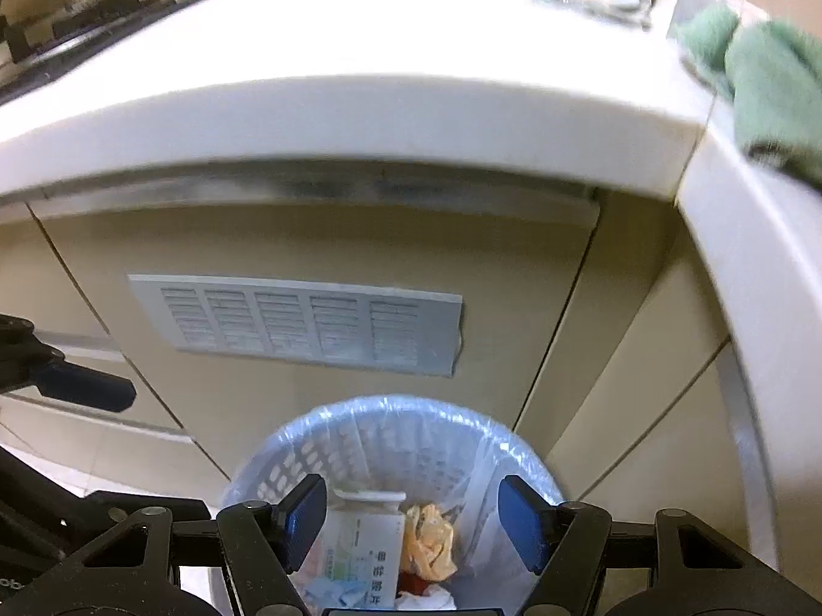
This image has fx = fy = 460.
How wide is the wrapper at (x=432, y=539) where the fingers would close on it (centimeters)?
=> 4.8 cm
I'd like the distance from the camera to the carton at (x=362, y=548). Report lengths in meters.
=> 0.382 m
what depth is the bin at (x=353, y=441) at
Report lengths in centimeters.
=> 35.3 cm
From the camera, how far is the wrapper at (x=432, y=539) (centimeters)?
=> 40.7 cm
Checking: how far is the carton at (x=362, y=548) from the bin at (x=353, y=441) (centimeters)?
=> 10.5 cm
